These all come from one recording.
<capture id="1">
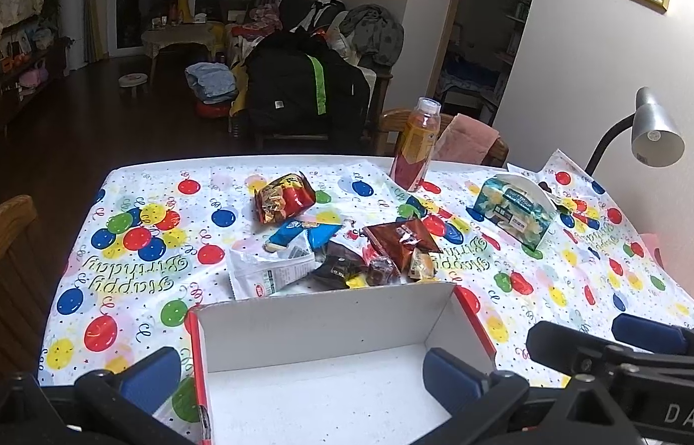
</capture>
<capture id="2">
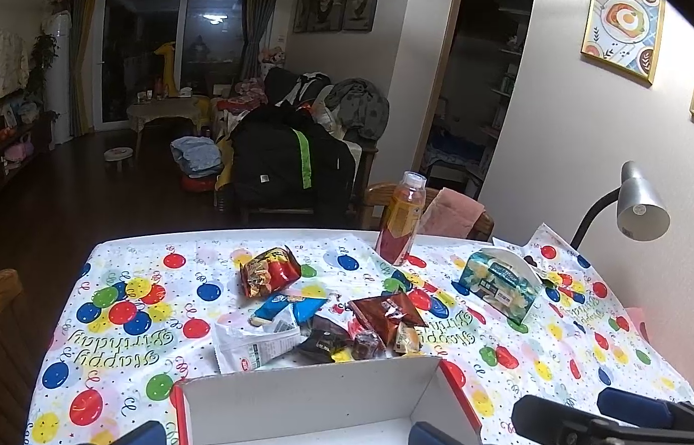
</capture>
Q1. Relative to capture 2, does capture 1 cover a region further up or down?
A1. Down

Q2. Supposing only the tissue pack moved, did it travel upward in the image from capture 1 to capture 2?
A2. No

